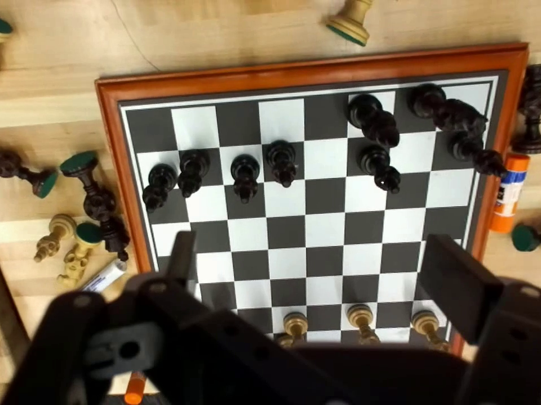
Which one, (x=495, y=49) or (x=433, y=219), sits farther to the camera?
(x=433, y=219)

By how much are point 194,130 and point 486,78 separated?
26.3 centimetres

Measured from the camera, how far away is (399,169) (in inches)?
16.32

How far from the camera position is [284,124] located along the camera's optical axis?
0.383 meters

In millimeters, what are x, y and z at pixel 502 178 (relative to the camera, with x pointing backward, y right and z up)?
(-429, 228, 24)

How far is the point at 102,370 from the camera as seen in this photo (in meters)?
0.106

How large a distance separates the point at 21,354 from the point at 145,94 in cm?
42.3

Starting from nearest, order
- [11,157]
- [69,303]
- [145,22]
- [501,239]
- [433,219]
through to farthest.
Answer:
[69,303], [145,22], [11,157], [433,219], [501,239]

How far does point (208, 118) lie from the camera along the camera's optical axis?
1.235ft

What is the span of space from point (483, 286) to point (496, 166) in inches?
11.24

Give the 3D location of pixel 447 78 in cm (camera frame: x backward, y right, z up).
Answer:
(-37.9, 15.5, 11.0)

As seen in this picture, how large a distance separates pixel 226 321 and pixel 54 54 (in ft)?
1.195

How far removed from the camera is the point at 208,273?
1.486 ft

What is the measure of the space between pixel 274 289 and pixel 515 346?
38.8 centimetres

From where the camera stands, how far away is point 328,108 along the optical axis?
38.0 centimetres

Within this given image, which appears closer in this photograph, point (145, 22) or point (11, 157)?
point (145, 22)

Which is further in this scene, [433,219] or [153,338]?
[433,219]

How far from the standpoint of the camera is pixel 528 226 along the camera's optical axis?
0.470 meters

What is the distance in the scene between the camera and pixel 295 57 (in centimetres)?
37.5

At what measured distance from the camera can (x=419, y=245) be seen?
45.6 cm

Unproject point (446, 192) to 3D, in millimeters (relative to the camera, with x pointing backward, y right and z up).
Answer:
(-431, 175, 10)

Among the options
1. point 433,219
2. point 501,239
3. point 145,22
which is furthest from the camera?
point 501,239

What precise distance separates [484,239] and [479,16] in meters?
0.227
